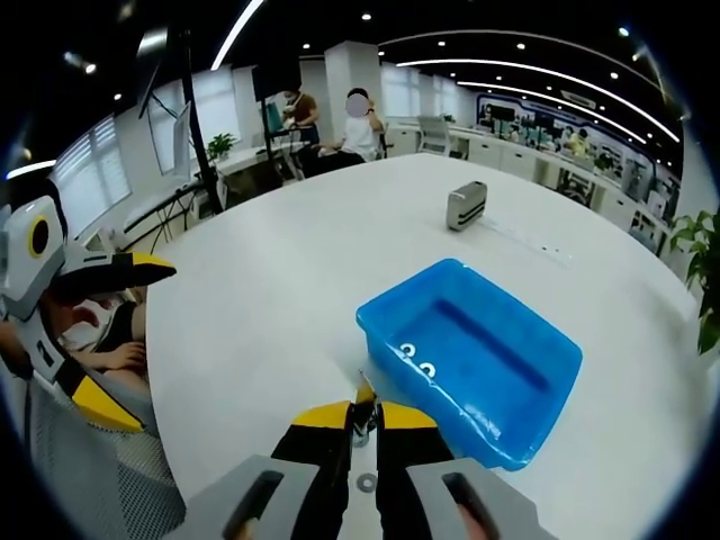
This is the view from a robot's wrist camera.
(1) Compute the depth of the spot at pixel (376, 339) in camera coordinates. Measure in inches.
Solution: 6.5 inches
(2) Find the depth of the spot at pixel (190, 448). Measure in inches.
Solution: 5.3 inches
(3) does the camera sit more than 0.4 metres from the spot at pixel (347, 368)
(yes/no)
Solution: no
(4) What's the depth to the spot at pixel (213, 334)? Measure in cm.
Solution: 23.8 centimetres
